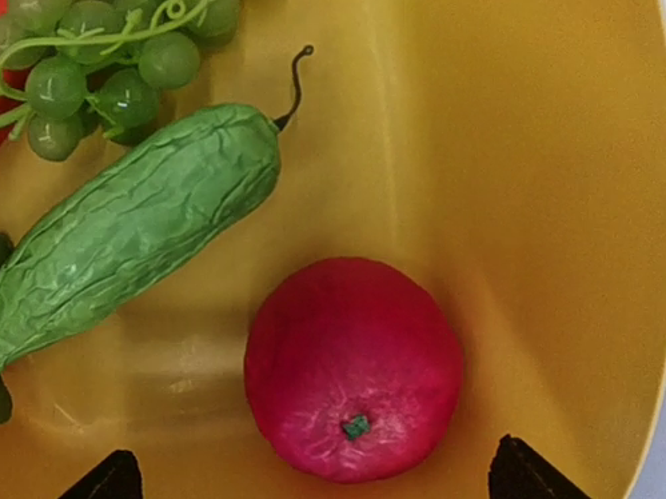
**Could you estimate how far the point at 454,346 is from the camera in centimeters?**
13.3 centimetres.

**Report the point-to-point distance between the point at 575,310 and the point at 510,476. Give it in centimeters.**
Approximately 4.8 centimetres.

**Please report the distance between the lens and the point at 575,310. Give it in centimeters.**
Approximately 11.0 centimetres.

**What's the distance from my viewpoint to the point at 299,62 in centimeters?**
I'd say 16.5 centimetres.

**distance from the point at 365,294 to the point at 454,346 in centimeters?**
They're about 3.2 centimetres apart.

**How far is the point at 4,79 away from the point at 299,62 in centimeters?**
I get 10.5 centimetres.

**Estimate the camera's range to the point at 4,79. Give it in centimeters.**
I'd estimate 10.5 centimetres.

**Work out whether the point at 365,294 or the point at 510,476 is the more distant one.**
The point at 365,294 is further away.

